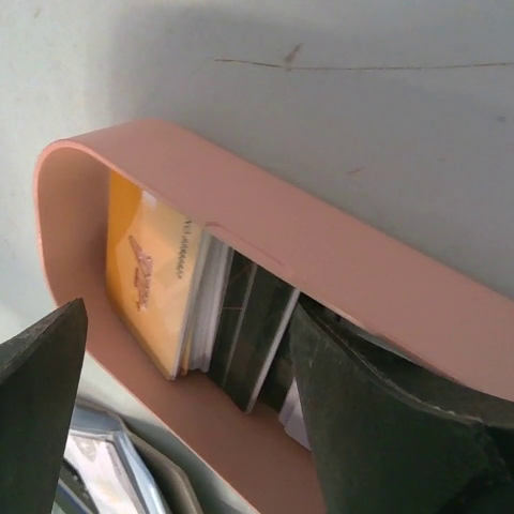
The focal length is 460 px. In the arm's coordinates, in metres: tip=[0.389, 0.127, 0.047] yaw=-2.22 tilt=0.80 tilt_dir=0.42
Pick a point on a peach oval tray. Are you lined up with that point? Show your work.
Peach oval tray: pixel (454, 326)
Spot straight below the gripper: (210, 293)
Offset right in the picture: about 0.071 m
Offset up in the picture: about 0.024 m (measured in the arm's xy plane; from this camera angle, the point appears below the landing spot)
Picture right, in the arm's axes = (cos(yaw), sin(yaw)) = (cos(-2.22), sin(-2.22)) = (-0.605, -0.797)
Picture up, in the arm's axes = (-sin(yaw), cos(yaw)) = (0.797, -0.605)
Move = offset right * picture right + offset up * picture up = 0.071 * (-0.605, -0.797) + 0.024 * (0.797, -0.605) = (-0.024, -0.071) m
New position = tip + move = (0.389, 0.127) + (-0.024, -0.071) = (0.365, 0.056) m
Distance to move = sqrt((-0.024)^2 + (-0.071)^2) = 0.075 m
Lined up (within 0.02 m)? 0.075 >= 0.02, so no
